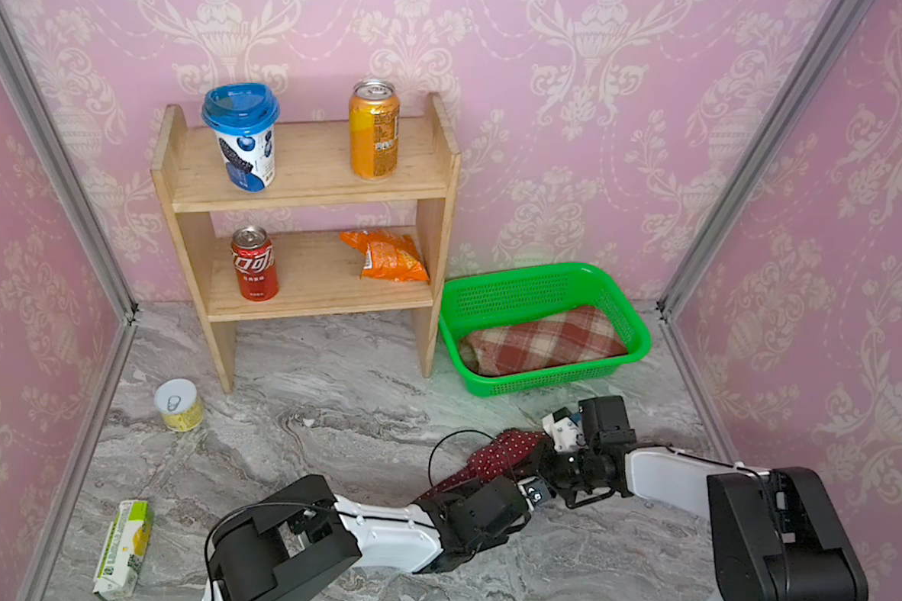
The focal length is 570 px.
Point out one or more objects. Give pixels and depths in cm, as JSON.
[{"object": "red plaid skirt", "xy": [573, 333], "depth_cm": 107.2}, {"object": "green plastic basket", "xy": [469, 301], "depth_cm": 117.2}, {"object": "blue lidded cup", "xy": [243, 117], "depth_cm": 68.9}, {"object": "green white carton box", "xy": [128, 544], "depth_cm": 85.9}, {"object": "wooden two-tier shelf", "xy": [321, 274], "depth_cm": 99.2}, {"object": "orange soda can", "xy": [375, 106], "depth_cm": 70.4}]
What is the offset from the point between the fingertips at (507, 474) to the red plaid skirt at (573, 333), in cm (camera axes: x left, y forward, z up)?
-15.5, 12.6, 24.1
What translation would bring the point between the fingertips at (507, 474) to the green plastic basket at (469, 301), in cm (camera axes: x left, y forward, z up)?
2.4, 22.5, 31.2
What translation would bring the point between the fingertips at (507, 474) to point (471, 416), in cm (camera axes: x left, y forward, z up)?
4.3, 10.3, 8.8
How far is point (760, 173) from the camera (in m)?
0.97
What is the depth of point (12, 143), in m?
0.88
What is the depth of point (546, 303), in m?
1.21
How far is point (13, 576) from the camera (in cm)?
89.6
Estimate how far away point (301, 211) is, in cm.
107.9
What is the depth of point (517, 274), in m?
1.17
